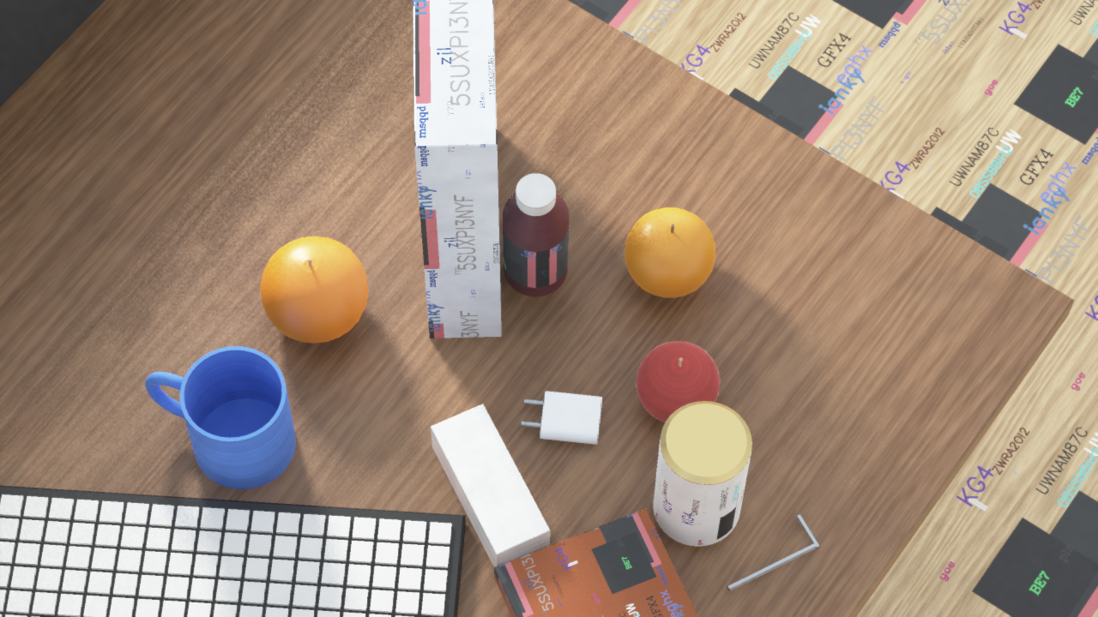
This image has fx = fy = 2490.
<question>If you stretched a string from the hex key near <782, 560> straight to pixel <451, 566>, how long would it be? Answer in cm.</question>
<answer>25 cm</answer>
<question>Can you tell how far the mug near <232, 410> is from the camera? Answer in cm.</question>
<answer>192 cm</answer>
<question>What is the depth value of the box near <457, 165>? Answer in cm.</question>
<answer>172 cm</answer>
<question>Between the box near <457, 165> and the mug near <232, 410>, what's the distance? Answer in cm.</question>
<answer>32 cm</answer>
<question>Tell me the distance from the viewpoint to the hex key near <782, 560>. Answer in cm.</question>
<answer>186 cm</answer>
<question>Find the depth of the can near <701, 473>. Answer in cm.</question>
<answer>176 cm</answer>
